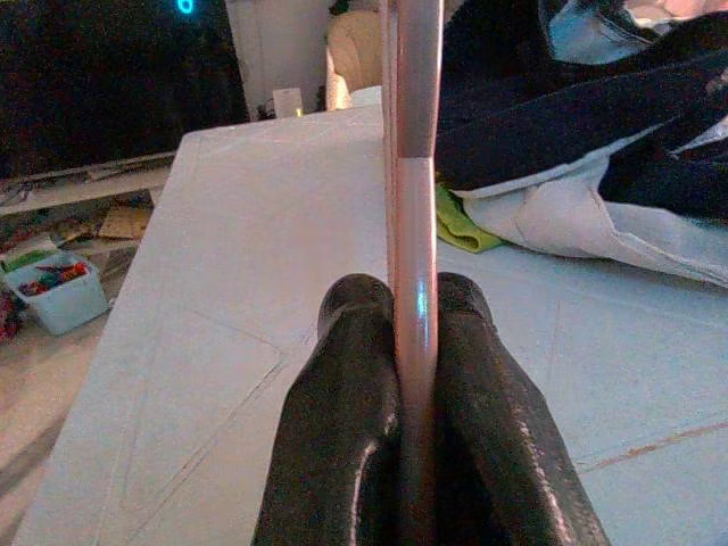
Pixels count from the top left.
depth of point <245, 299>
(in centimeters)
26.8 centimeters.
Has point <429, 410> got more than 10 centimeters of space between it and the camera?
No.
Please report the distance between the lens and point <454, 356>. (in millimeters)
65 millimeters.
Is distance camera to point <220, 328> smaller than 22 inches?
Yes.
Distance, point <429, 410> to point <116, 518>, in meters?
0.142 meters.
